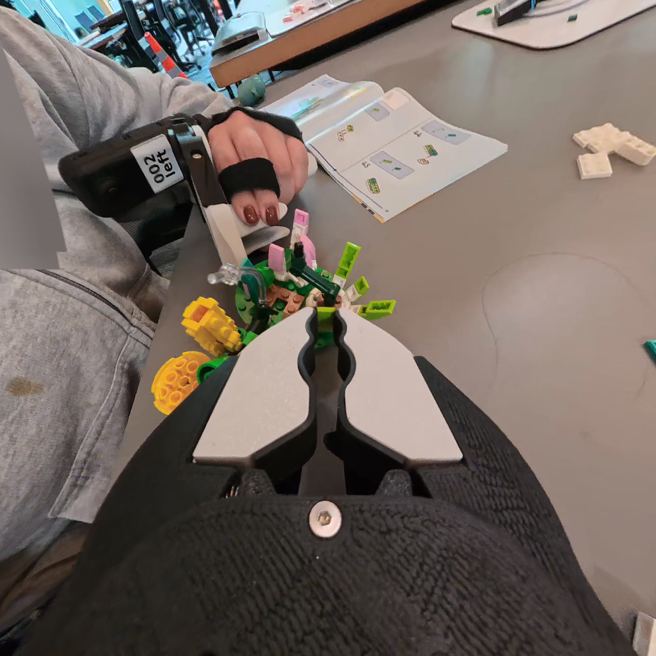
depth offset the grey sleeve at (x=89, y=107) relative to the lego model at (x=284, y=297): 12.0 cm.
the yellow flower at (x=209, y=329) depth value: 11.7 cm.
closer one (point (x=8, y=439), the open instruction booklet at (x=390, y=149)): Point (x=8, y=439).
farther of the yellow round studded disc at (x=175, y=381) and point (x=43, y=386): Point (x=43, y=386).
measured depth of the grey table at (x=532, y=319): 15.7 cm.
point (x=82, y=230) depth from viewpoint: 23.6 cm.
camera-to-point (x=162, y=394) distance: 13.7 cm.
point (x=136, y=218) camera range: 31.5 cm.
